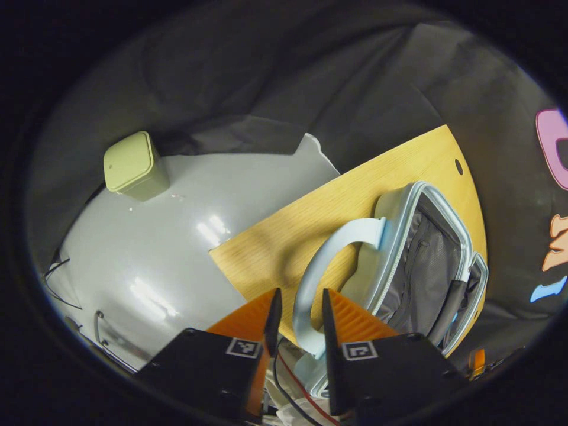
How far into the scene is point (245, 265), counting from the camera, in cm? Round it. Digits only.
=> 15
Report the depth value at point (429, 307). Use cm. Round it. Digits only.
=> 18
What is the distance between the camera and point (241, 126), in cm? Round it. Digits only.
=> 66
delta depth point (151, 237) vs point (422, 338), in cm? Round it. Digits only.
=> 65
